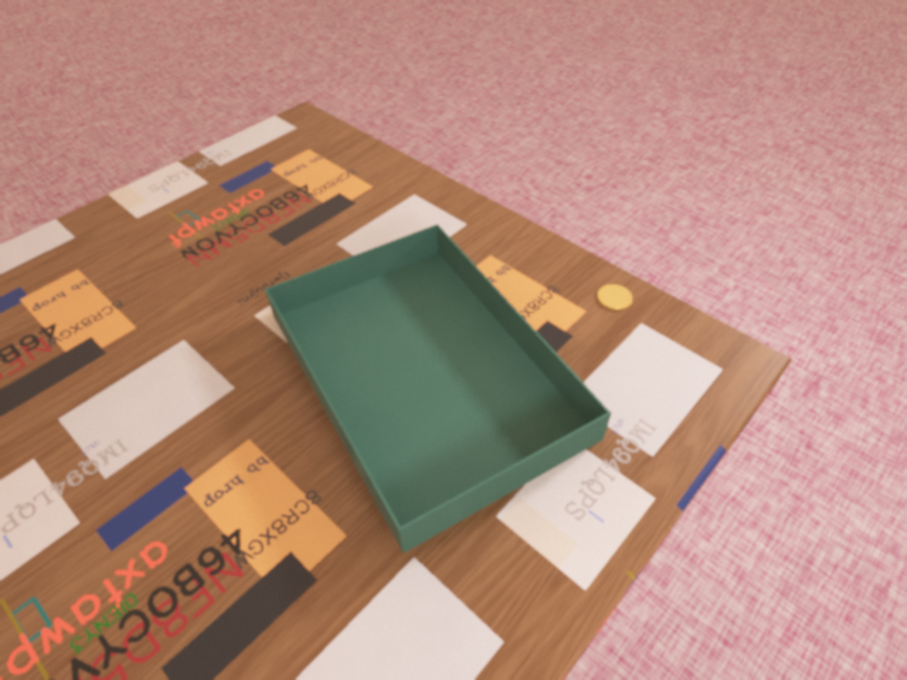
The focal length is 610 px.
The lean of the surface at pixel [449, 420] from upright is 90 deg.
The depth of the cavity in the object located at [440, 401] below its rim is 3 centimetres.
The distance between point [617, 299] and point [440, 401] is 15 centimetres.
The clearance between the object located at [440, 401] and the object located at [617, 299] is 7 centimetres.
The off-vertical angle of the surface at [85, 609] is 90 deg.
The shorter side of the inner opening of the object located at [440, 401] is 13 centimetres.
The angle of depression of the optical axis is 49 deg.
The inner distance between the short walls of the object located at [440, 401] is 19 centimetres.
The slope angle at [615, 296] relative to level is 0 deg.
